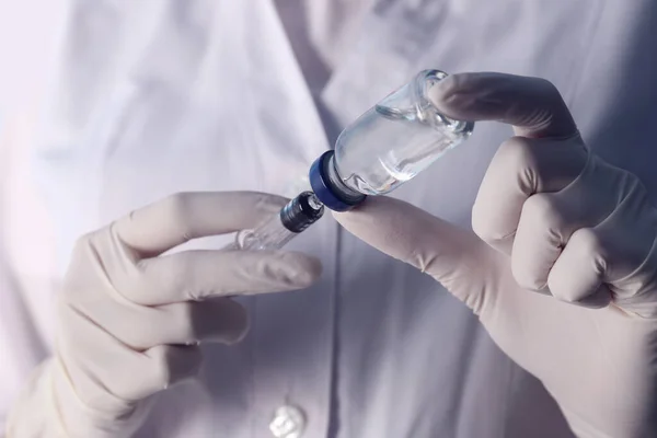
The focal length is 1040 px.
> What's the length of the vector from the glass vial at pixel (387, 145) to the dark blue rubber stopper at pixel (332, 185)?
2.5 cm
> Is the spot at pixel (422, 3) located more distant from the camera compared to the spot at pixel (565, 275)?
Yes
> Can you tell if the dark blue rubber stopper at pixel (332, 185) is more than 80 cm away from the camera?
No
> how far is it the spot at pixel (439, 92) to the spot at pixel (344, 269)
11.8 cm
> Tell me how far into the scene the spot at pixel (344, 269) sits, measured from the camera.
42.1 cm
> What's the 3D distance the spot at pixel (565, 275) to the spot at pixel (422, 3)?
14.2 cm
